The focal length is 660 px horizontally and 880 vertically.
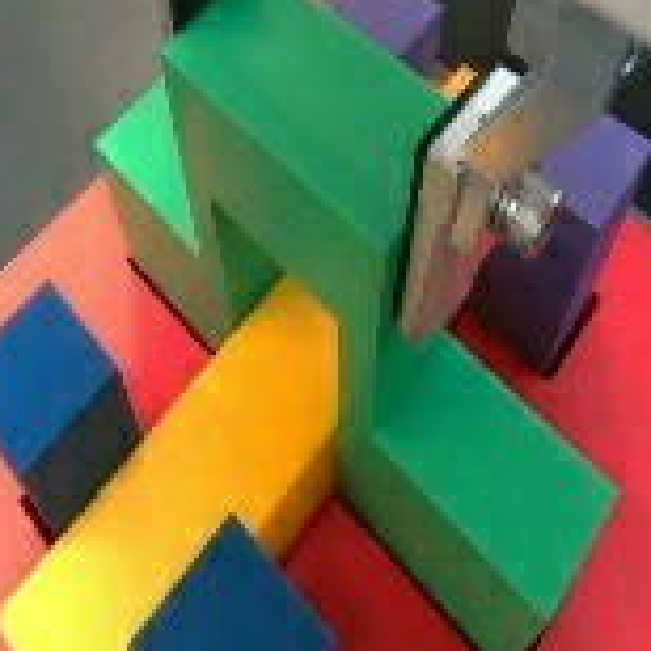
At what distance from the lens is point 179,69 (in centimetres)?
14.3

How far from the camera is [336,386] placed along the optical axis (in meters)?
0.183

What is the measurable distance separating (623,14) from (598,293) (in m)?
0.175

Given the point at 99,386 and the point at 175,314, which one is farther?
the point at 175,314

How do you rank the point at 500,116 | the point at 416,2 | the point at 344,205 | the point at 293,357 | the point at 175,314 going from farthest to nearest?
the point at 175,314, the point at 416,2, the point at 293,357, the point at 344,205, the point at 500,116

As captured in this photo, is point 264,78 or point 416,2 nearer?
point 264,78

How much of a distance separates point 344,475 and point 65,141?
0.736 feet

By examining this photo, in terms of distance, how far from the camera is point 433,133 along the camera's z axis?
0.112 meters

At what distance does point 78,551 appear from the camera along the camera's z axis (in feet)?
0.529

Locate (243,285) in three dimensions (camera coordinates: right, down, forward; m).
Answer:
(-0.025, -0.009, 0.197)

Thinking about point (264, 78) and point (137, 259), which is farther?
point (137, 259)

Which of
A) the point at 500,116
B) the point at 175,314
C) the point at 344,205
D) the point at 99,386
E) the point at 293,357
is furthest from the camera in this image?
the point at 175,314

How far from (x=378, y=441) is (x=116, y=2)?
30.1cm

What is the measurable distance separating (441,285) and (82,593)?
0.102m

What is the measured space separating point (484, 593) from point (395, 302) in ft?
0.215

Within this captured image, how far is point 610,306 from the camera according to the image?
0.229 meters

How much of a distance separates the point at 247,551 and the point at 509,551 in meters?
0.063

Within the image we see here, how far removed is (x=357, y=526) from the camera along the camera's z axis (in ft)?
0.641

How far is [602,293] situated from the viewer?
9.08 inches

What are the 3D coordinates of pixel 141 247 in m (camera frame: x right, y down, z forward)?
(-0.064, -0.021, 0.227)

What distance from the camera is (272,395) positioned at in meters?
0.182

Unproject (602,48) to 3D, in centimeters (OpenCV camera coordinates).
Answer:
(3.6, -2.7, 8.8)

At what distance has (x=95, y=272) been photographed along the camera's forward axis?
23.4cm
